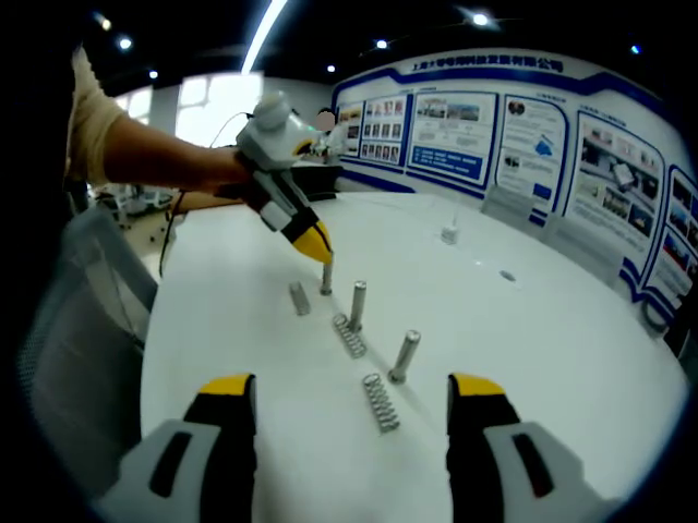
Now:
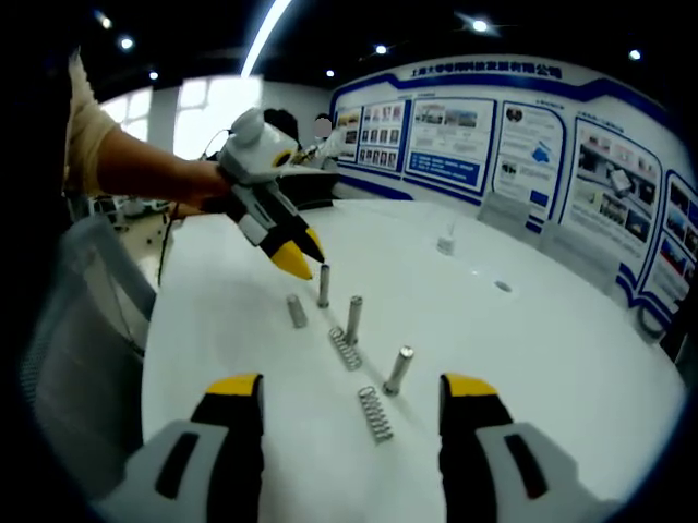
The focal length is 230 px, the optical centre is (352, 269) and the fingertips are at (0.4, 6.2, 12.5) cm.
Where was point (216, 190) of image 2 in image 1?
[234, 177]
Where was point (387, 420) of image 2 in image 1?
[393, 408]
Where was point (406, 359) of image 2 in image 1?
[412, 343]
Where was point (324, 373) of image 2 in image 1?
[328, 361]
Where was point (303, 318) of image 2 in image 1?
[307, 306]
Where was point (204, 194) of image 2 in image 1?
[220, 181]
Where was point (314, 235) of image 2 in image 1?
[322, 226]
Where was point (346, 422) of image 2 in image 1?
[349, 412]
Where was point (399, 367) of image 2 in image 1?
[405, 353]
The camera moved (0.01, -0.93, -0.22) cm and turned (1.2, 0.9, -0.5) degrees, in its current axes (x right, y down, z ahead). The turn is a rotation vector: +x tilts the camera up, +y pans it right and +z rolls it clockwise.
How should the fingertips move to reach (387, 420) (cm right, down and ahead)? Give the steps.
In image 1: (393, 408)
Lens distortion: too large to triangulate
Estimated depth ≈ 16.4 cm
Right of the camera ≈ 3.0 cm
Down from the camera ≈ 12.9 cm
Offset = (right, down, depth) − fingertips = (3.0, 12.9, 16.4) − (0.4, 6.2, 12.5) = (2.6, 6.7, 3.9) cm
Between the fingers? no
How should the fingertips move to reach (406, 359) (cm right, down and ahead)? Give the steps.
In image 1: (412, 343)
Lens distortion: too large to triangulate
Estimated depth ≈ 16.7 cm
Right of the camera ≈ 4.2 cm
Down from the camera ≈ 7.1 cm
Offset = (right, down, depth) − fingertips = (4.2, 7.1, 16.7) − (0.4, 6.2, 12.5) = (3.8, 0.9, 4.2) cm
Between the fingers? no
